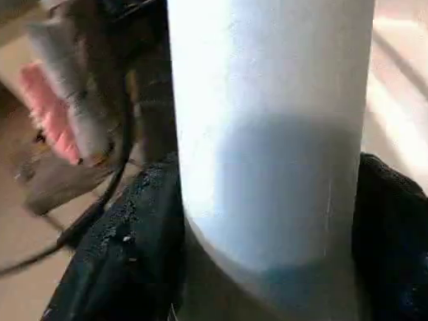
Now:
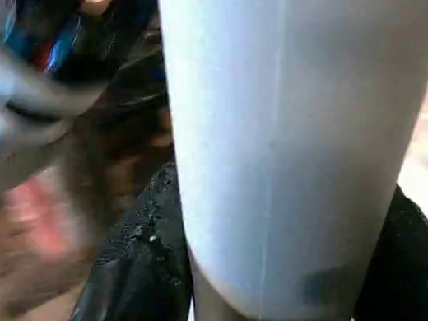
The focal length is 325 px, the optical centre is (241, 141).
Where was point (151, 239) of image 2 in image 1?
on the gripper
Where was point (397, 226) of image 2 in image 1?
on the gripper
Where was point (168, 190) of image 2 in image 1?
on the gripper
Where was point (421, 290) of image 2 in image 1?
on the gripper
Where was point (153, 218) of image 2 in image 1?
on the gripper
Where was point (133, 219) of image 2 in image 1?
on the gripper
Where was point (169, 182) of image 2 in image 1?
on the gripper
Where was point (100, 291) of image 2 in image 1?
on the gripper
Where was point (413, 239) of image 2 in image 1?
on the gripper
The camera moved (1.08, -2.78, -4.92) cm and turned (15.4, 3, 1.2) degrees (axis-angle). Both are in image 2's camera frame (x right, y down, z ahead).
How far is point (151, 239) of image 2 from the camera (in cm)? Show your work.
Match in image 1: it moves with the camera, so can't triangulate
Estimated depth ≈ 6.8 cm
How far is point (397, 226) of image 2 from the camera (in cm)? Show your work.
Match in image 1: it moves with the camera, so can't triangulate
Estimated depth ≈ 7.0 cm
